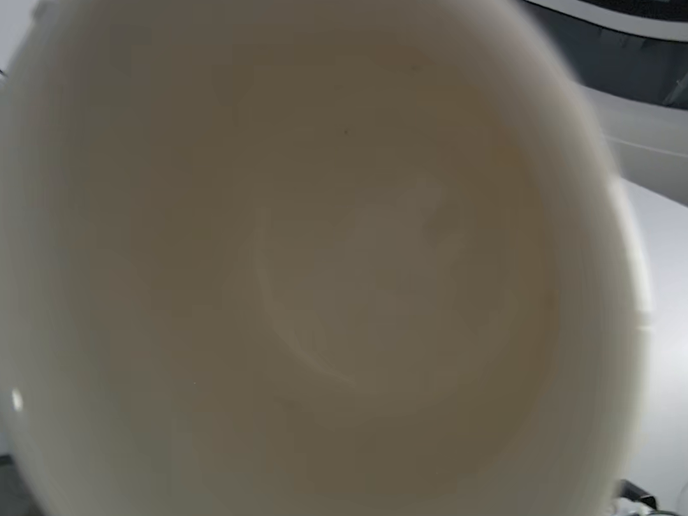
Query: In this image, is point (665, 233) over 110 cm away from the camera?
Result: no
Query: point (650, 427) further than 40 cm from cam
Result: yes
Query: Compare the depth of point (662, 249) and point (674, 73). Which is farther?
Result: point (674, 73)
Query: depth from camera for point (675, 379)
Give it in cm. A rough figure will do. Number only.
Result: 72
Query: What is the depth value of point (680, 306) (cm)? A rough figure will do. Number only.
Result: 75
